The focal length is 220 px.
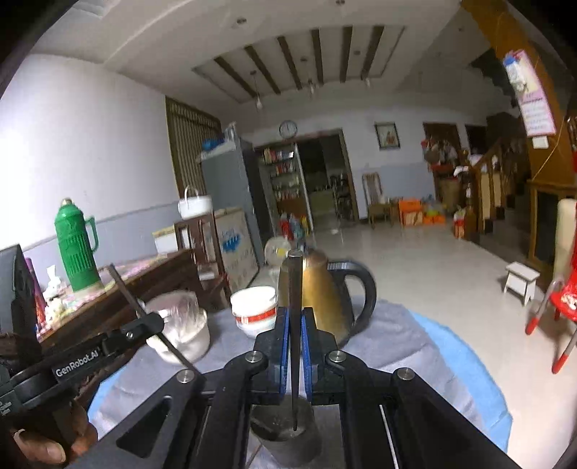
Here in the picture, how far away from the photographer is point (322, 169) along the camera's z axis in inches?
183.55

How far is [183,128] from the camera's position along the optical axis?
7.905ft

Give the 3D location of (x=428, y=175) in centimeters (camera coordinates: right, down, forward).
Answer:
(293.8, -169.0, 390.6)

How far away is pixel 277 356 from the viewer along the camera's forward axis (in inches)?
3.38

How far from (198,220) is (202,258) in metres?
0.29

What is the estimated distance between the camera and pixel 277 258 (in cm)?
267.8

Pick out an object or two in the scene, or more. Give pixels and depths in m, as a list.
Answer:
- dark cup (288, 438): 0.180 m

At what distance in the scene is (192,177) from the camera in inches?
103.63

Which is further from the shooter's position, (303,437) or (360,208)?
(360,208)

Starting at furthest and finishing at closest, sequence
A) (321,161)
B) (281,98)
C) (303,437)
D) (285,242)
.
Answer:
(321,161), (281,98), (285,242), (303,437)

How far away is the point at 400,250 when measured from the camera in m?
2.60

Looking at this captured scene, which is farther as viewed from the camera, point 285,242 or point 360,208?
point 360,208

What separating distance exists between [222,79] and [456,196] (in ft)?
15.05

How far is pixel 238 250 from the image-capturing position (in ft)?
7.70

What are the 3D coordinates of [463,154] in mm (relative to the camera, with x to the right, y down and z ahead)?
(2217, -1298, 2013)

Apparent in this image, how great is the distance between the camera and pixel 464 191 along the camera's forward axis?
3250mm

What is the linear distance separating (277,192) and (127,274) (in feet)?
14.07

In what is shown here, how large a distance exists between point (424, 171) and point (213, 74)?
4.32 m
